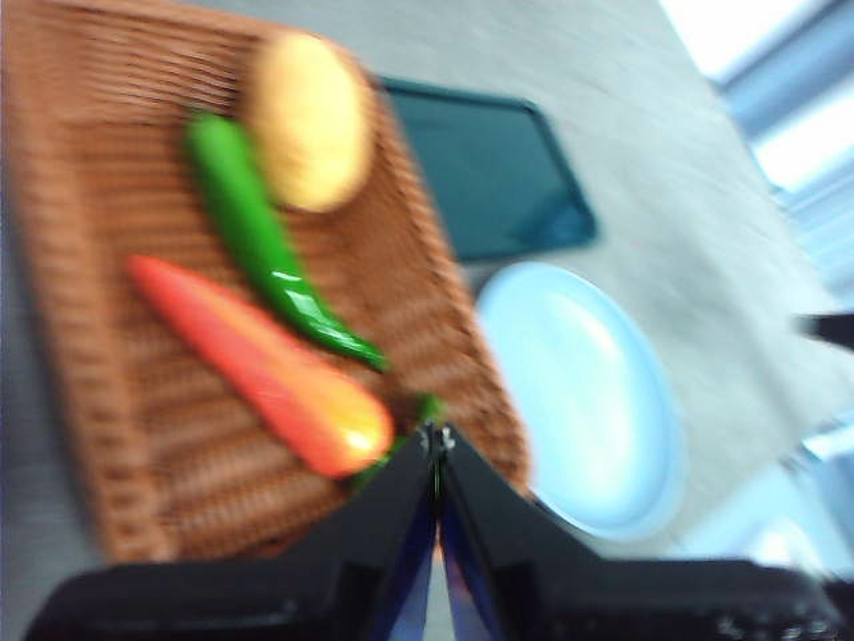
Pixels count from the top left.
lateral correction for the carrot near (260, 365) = left
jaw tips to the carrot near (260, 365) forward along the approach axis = 0.133 meters
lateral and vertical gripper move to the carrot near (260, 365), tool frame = 0.079 meters to the left, 0.042 meters down
